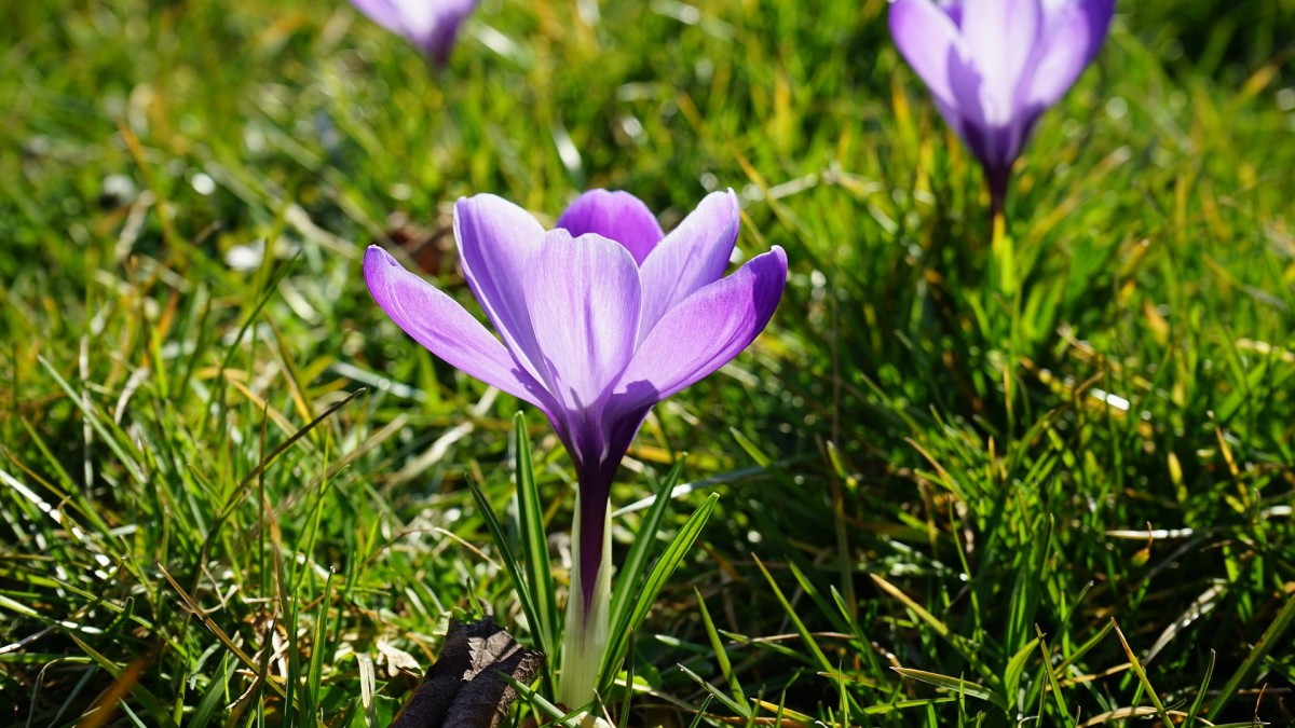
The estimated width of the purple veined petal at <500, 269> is 0.5 in.
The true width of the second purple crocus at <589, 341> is 2.2 in.
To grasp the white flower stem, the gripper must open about 0.3 in.
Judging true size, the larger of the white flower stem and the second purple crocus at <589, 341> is the second purple crocus.
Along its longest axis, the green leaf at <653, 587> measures 1.4 in.
